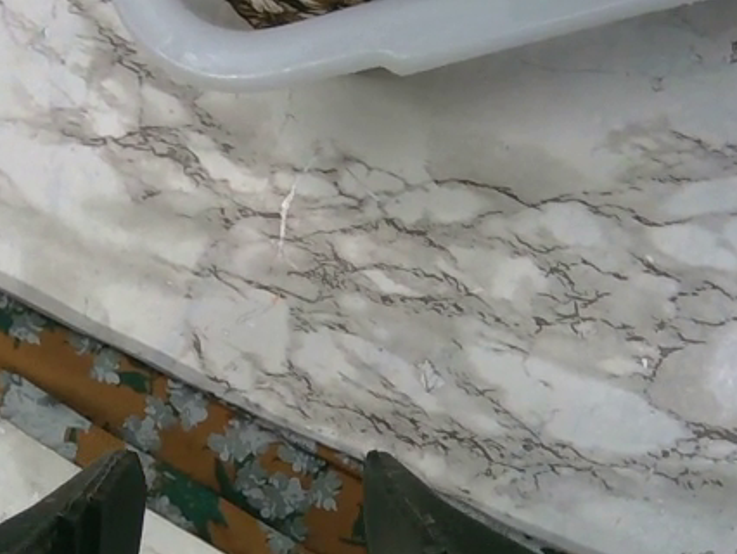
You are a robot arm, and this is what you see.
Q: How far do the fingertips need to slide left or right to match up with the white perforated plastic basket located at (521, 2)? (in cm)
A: Right 5.6 cm.
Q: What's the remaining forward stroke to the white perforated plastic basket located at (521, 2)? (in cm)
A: 6.3 cm.
